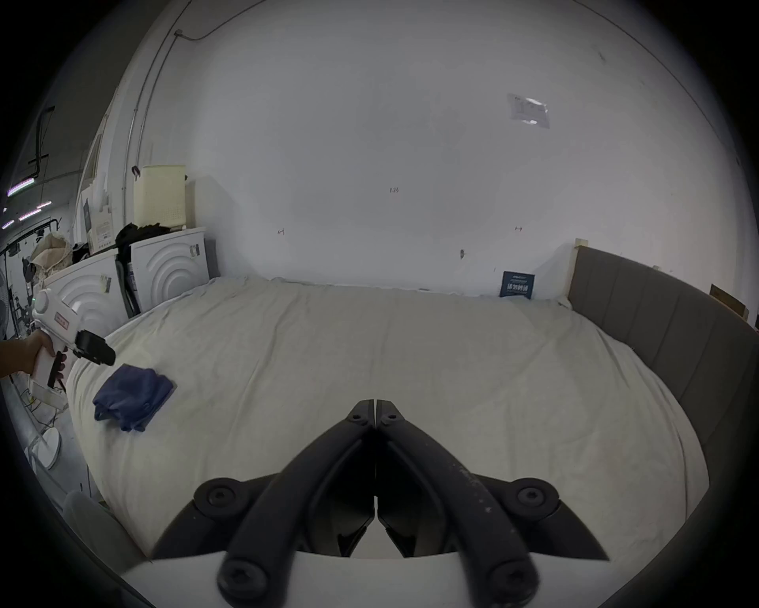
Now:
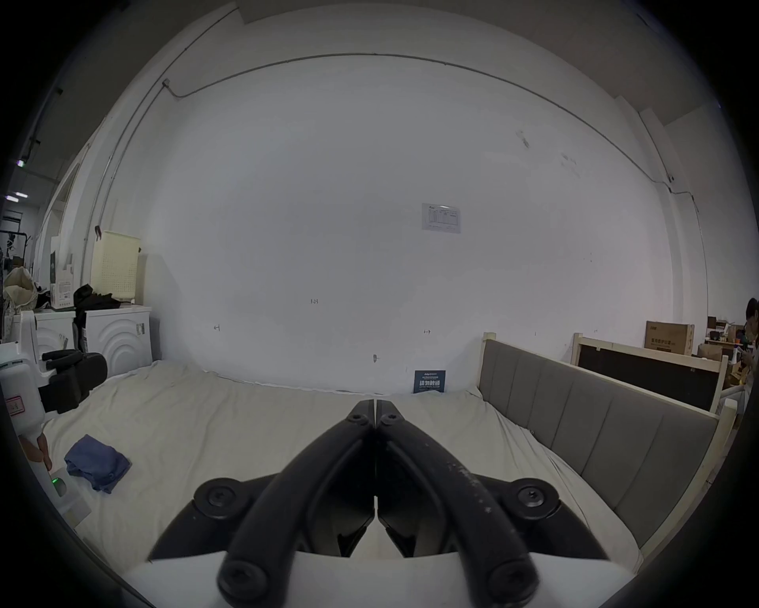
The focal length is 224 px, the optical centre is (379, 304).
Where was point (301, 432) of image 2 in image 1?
[391, 326]
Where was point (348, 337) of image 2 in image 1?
[432, 228]
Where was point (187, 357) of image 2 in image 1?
[249, 269]
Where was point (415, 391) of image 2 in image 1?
[502, 294]
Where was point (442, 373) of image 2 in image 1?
[531, 278]
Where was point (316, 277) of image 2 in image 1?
[395, 163]
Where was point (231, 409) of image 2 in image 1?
[304, 308]
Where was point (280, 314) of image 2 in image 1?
[354, 207]
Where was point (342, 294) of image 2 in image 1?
[425, 181]
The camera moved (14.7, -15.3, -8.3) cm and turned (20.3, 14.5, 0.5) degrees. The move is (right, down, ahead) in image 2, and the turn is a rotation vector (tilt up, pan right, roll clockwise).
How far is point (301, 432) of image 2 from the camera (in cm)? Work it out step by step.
In image 1: (391, 326)
Lens distortion: too large to triangulate
Estimated depth ~ 66.7 cm
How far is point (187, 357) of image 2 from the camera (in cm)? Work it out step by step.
In image 1: (249, 269)
Lens distortion: too large to triangulate
Estimated depth ~ 112.1 cm
